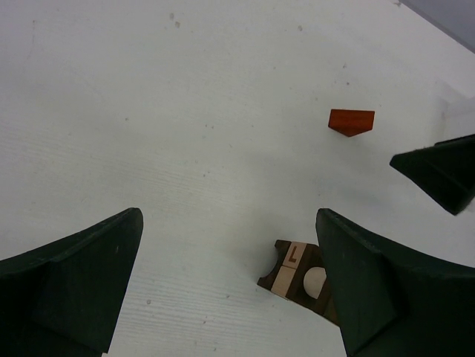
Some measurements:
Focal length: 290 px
Input: If we want the gripper farther from the reddish-brown block at pixel x=350, y=123, do we nudge it right or left?
Output: left
Input: Is the gripper located right or left of the light tan block at pixel x=295, y=249 in the camera view?
Output: left
Input: Relative to the reddish-brown block at pixel x=350, y=123, is the light tan block at pixel x=295, y=249 up or down in the image?
Output: down
Input: If the gripper were moved 0.38 metres forward, would its fingertips stop short of the reddish-brown block at pixel x=350, y=123?
Output: no
